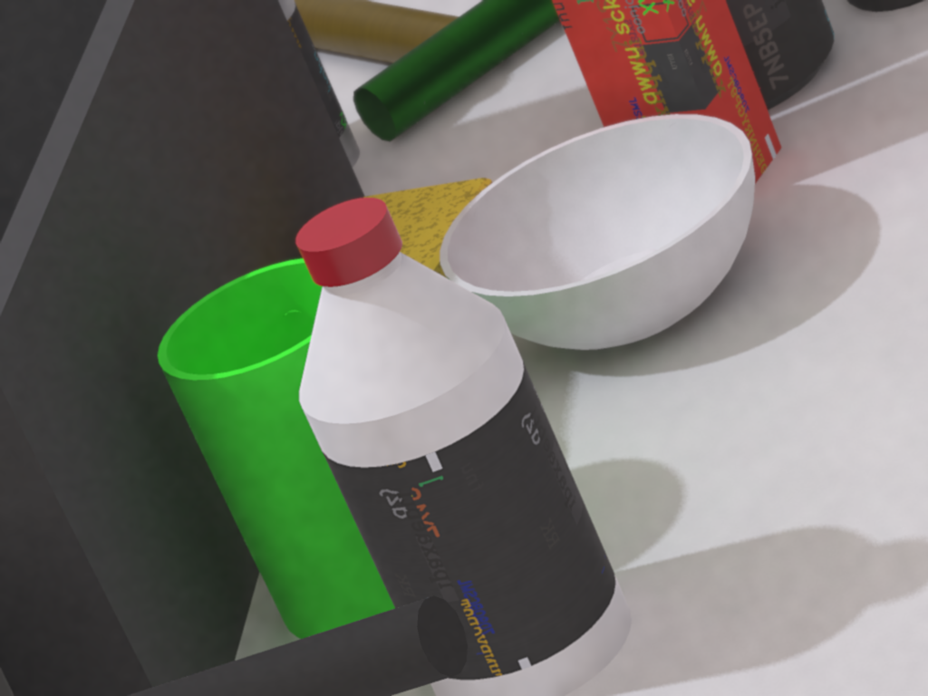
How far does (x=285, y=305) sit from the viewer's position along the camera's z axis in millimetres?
1321

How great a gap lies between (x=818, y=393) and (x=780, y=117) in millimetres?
221

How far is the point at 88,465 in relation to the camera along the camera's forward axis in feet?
4.089

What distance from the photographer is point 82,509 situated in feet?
4.041

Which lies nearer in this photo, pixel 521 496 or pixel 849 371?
pixel 521 496

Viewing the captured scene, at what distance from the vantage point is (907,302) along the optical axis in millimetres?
1362

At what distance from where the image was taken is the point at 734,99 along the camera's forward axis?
1472 mm

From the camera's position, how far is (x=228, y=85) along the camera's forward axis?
147.9 cm

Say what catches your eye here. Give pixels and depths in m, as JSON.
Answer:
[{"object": "bowl", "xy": [607, 227], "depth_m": 1.466}]

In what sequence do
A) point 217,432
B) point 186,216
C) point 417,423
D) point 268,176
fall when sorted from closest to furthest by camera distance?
point 417,423 → point 217,432 → point 186,216 → point 268,176

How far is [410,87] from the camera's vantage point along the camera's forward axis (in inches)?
64.38

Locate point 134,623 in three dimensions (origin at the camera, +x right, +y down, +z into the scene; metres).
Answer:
(-0.106, 0.088, 1.248)

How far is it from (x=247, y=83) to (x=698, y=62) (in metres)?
0.178

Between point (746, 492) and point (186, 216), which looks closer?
point (746, 492)

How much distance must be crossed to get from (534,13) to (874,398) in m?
0.401

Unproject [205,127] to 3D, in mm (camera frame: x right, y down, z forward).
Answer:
(-96, -82, 1440)

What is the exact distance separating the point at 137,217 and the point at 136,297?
35 mm

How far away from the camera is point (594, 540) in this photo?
1.234 meters
